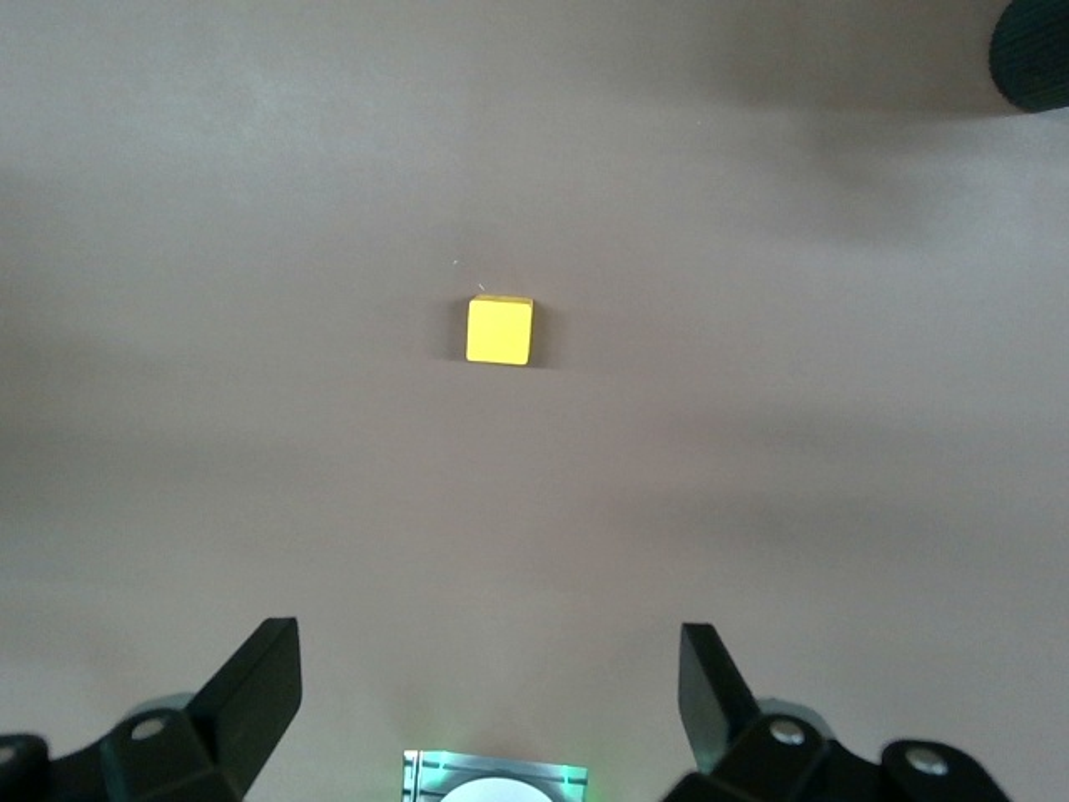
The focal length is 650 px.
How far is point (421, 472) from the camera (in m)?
0.603
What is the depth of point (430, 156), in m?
0.531
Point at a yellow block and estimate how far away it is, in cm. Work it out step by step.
Pixel: (498, 331)
Opposite edges: (497, 365), (502, 296)
Span in pixels = sqrt((502 - 497)^2 + (365 - 296)^2) = 69 px
Actual span: about 5.5 cm
Distance = focal length * actual span / span in pixels = 650 * 5.5 / 69 = 51.8 cm
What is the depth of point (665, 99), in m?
0.514
